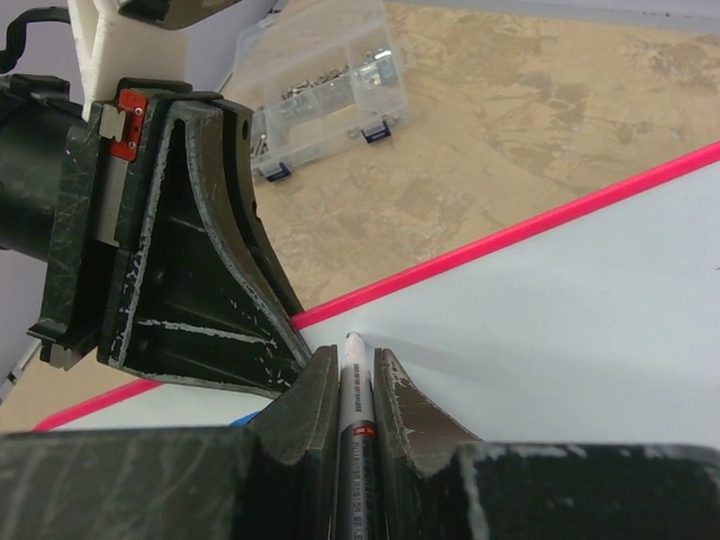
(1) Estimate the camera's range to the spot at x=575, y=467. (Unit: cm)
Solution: I'd say 3.2 cm.
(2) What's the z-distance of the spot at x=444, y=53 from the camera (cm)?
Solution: Close to 53.0 cm.
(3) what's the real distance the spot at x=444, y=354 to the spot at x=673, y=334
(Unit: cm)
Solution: About 8.8 cm.
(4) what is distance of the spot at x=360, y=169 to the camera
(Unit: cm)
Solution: Around 50.7 cm.
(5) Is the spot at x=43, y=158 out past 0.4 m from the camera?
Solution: No.
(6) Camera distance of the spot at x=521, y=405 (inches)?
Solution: Close to 7.7 in.
